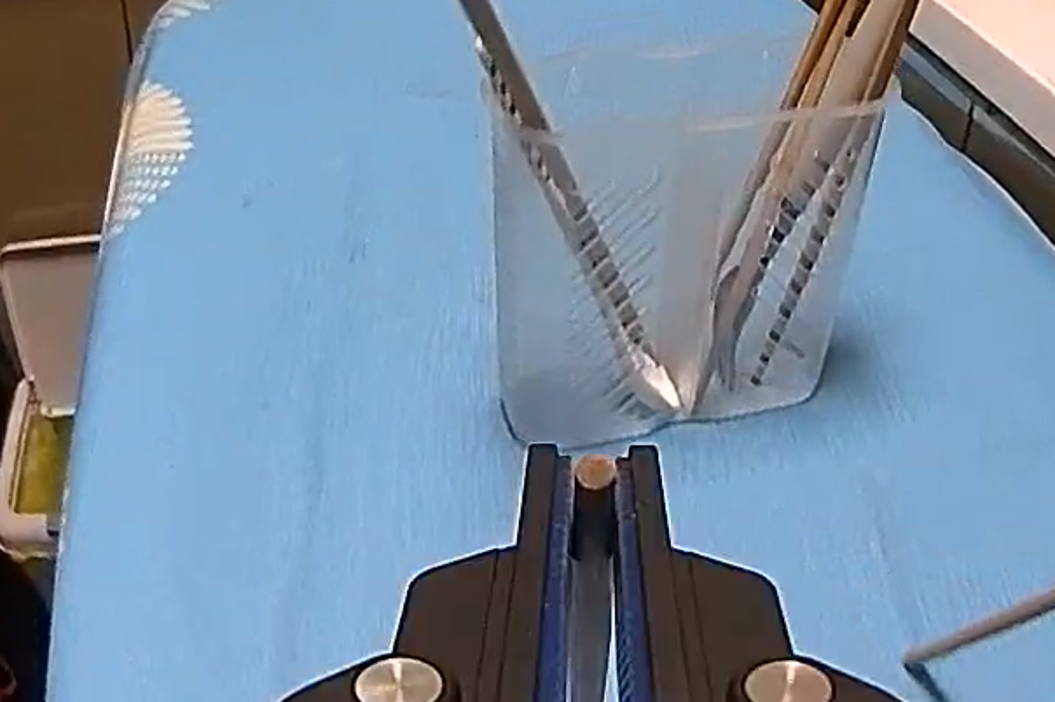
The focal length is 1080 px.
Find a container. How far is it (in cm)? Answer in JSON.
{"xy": [666, 138], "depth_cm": 37.7}
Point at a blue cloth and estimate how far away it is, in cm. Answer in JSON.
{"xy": [889, 509], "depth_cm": 41.6}
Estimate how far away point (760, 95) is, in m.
0.424
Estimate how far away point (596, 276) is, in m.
0.408
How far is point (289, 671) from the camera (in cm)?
33.9
